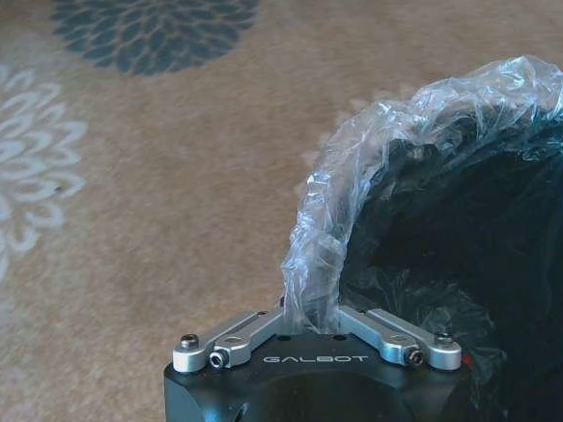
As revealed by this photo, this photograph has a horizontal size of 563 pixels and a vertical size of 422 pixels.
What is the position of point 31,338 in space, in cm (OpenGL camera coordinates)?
(-29.4, -15.0, -44.4)

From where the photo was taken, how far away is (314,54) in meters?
0.68

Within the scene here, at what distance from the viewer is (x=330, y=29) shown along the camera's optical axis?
2.317ft

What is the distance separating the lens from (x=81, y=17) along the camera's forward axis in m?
0.69

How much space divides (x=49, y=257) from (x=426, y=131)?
1.610 feet

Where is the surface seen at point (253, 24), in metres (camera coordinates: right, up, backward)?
(-0.052, 0.345, -0.704)

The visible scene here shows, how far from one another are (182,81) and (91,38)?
19.7 cm

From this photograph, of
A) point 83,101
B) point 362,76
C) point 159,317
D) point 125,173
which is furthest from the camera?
point 362,76

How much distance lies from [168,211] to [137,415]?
0.25m

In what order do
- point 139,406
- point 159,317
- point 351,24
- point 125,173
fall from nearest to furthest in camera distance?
point 139,406, point 159,317, point 125,173, point 351,24

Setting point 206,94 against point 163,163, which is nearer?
point 163,163

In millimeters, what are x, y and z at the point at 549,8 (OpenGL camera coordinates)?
(542, 410, -763)

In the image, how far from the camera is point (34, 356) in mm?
435

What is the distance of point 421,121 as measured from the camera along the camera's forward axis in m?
0.18

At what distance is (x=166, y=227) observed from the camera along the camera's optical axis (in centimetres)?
51.5

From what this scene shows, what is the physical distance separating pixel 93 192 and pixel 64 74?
241mm

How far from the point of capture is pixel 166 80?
2.077ft

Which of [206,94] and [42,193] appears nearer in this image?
[42,193]

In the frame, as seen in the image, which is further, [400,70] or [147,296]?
[400,70]

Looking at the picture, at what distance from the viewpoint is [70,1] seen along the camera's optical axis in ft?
2.33

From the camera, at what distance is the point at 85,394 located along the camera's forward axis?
42.0 cm

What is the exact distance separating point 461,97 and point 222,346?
0.15 metres
